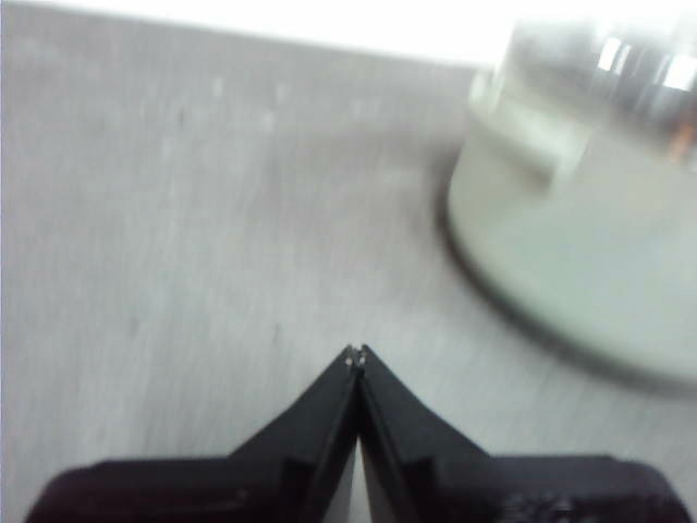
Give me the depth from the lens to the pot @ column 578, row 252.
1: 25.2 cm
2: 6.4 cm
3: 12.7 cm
1: 25.2 cm

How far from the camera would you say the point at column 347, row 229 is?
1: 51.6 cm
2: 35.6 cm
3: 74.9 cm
2: 35.6 cm

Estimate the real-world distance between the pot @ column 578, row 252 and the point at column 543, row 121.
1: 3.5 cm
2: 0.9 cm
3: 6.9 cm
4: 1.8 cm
3: 6.9 cm

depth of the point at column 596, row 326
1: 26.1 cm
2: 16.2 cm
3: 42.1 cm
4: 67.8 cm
1: 26.1 cm

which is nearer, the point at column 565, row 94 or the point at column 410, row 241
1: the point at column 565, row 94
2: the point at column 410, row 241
1: the point at column 565, row 94

